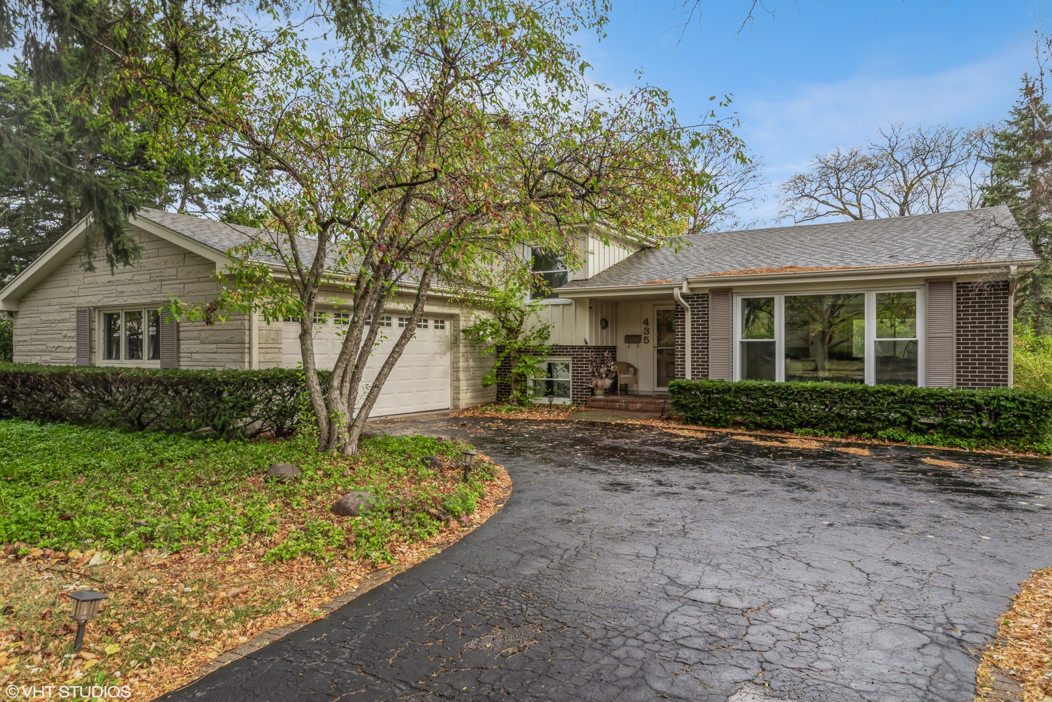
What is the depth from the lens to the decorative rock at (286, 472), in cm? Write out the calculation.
Opposite edges: (268, 469), (300, 472)
Physical size across the line of sight: about 32.8 cm
Apparent size = sqrt((300 - 268)^2 + (472 - 469)^2) = 32 px
Focal length: about 600 px
Distance = focal length * physical size / apparent size = 600 * 32.8 / 32 = 615.0 cm
